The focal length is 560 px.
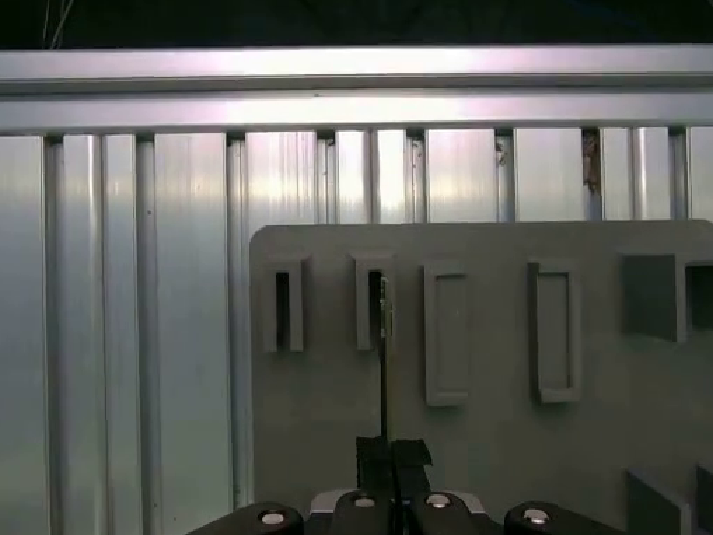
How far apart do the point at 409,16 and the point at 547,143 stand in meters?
0.932

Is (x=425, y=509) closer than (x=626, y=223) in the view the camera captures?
Yes

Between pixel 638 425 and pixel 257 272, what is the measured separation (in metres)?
0.178

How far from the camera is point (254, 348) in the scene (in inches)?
9.41

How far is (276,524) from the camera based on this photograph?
0.108 metres

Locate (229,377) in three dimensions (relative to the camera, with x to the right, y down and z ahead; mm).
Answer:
(-56, 48, 245)

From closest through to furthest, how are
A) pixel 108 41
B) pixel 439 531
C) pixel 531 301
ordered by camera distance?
pixel 439 531 → pixel 531 301 → pixel 108 41

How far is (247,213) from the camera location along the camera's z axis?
0.805 ft

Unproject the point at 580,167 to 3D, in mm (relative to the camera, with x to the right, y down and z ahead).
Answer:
(101, -45, 248)

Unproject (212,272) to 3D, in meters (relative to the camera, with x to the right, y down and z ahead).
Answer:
(-0.063, 0.002, 0.244)

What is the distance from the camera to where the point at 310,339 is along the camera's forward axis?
0.238m

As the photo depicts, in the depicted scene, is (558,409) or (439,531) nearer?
(439,531)

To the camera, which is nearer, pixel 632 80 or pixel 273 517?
pixel 273 517

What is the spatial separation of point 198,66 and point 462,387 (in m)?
0.179

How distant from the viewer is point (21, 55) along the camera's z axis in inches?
9.33

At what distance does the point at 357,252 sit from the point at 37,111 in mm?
154

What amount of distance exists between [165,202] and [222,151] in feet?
0.109

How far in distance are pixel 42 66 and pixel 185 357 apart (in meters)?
0.142

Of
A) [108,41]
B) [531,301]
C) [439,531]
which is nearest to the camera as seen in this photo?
[439,531]

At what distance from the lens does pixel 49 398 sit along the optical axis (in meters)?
0.242

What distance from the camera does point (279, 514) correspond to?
4.40 inches

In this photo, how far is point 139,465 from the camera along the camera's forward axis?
24.3 cm

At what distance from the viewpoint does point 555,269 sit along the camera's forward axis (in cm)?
22.9
